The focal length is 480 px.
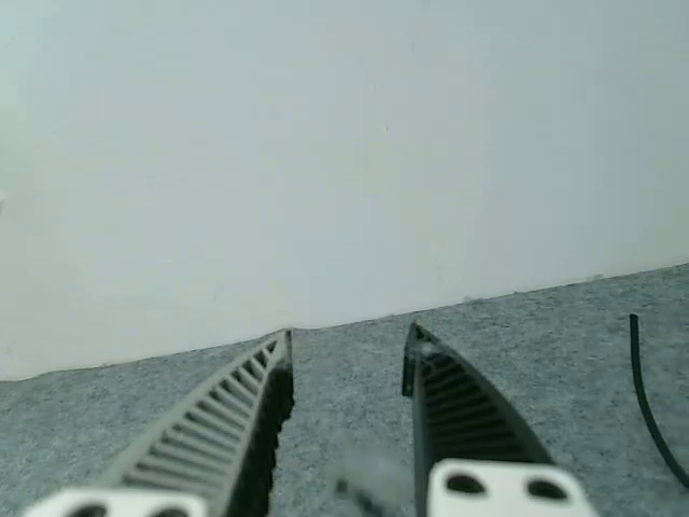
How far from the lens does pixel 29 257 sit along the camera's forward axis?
47.0 centimetres

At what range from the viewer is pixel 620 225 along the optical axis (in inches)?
17.53

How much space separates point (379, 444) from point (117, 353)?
1.032 feet

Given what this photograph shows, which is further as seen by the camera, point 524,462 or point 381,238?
point 381,238

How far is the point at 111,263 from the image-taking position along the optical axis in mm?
470

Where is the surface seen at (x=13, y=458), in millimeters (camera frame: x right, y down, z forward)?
(-257, 156, 378)

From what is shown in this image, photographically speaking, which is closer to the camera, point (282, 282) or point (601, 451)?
point (601, 451)

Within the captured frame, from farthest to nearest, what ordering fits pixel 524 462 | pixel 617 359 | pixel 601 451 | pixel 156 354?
pixel 156 354
pixel 617 359
pixel 601 451
pixel 524 462

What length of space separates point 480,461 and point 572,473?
22.3 centimetres

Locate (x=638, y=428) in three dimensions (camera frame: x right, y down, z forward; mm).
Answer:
(173, 98, 284)

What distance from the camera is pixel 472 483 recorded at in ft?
0.249

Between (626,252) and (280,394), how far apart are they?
0.442 meters

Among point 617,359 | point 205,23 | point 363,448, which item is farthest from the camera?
point 205,23

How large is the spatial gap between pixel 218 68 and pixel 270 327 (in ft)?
0.798

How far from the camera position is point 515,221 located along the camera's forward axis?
1.466 ft

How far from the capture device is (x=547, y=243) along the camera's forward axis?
453 millimetres

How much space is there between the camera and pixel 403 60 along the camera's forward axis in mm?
407

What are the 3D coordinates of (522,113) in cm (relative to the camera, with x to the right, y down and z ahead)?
(15.5, -12.5, 41.7)

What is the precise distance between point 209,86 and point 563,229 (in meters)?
0.341

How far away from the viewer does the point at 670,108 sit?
1.352 ft

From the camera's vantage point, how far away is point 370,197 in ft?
1.455

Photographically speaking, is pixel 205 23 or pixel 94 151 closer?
pixel 205 23

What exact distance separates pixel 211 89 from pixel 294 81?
0.237 feet
